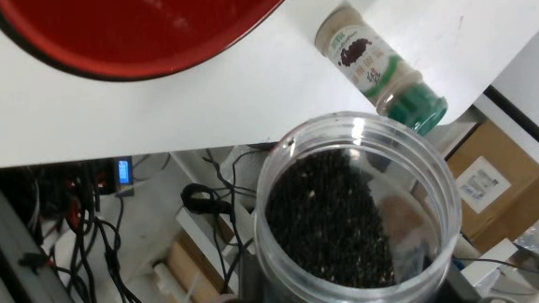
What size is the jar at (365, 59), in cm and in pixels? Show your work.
Actual span ≈ 10.6 cm
Edge pixels: (326, 20), (432, 126)
Span in the image = √((432 - 326)² + (126 - 20)²) = 150 px
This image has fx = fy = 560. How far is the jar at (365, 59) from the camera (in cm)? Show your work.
Depth = focal length × actual span / span in the image = 560 × 10.6 / 150 = 39.6 cm
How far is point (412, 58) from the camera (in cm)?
55.4
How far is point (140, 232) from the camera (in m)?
1.646
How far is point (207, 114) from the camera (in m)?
0.396
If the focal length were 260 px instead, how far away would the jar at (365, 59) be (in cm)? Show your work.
Depth = focal length × actual span / span in the image = 260 × 10.6 / 150 = 18.4 cm
